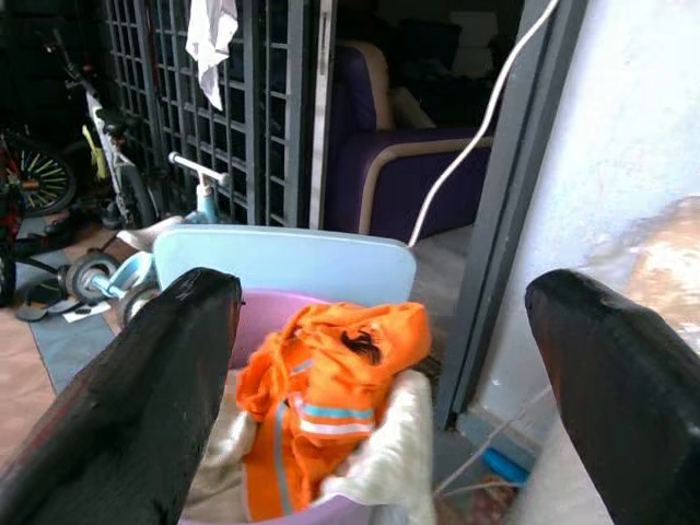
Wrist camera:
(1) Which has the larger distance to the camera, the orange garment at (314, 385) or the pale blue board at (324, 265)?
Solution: The pale blue board
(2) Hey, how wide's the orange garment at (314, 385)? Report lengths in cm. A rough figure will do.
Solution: Approx. 21 centimetres
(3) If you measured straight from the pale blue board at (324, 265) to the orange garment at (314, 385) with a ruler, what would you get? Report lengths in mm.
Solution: Approx. 215 millimetres
